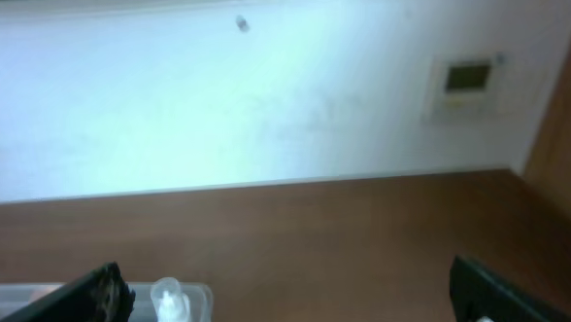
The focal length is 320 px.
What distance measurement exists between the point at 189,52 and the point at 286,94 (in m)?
0.191

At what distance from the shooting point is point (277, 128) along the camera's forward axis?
640mm

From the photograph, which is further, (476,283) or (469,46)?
(469,46)

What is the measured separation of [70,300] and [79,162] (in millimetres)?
697

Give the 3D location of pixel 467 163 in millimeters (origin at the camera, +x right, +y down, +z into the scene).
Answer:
(408, 7, 718)

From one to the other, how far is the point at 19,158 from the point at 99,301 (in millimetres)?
752

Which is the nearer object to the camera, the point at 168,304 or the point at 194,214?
the point at 168,304

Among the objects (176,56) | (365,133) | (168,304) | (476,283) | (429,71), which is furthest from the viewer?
(365,133)

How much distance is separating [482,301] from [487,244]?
56.1cm

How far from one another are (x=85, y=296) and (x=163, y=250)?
0.524 m

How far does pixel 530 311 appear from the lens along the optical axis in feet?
0.212

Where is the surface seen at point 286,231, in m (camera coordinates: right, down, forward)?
(0.002, 0.129, 0.583)

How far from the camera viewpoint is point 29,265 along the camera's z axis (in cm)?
52.8

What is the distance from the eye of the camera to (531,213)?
600 mm

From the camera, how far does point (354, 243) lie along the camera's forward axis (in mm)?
551

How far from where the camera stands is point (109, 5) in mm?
497

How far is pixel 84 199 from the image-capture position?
678 millimetres

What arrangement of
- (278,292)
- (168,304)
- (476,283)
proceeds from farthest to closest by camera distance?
(278,292), (168,304), (476,283)

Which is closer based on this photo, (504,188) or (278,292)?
(278,292)

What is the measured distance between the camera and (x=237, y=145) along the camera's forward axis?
2.146 ft

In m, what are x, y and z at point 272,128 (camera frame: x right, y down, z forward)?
(-0.027, -0.065, 0.640)

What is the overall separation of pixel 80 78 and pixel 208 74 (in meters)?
0.232

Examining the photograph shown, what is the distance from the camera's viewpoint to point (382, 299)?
459 mm
